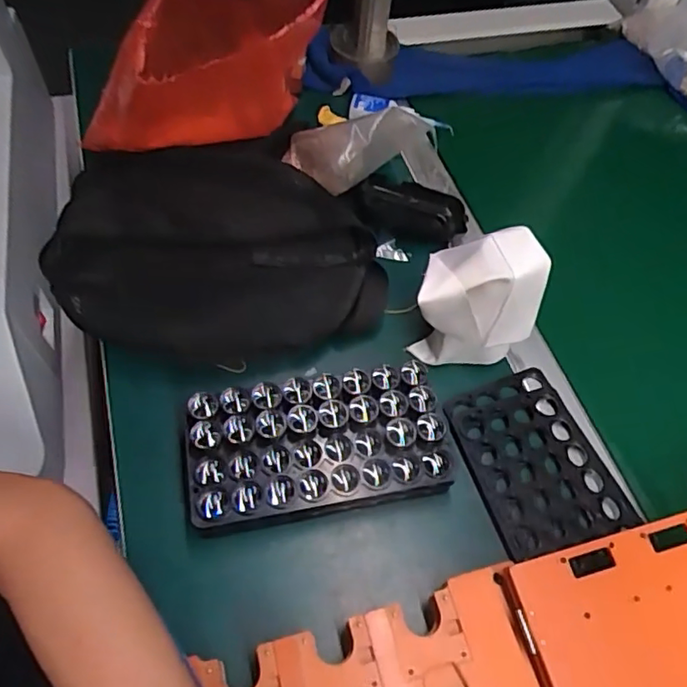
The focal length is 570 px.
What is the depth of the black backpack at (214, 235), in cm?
52.2
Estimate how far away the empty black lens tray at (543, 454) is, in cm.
46.8
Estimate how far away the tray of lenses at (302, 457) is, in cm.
43.4
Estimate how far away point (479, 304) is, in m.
0.441
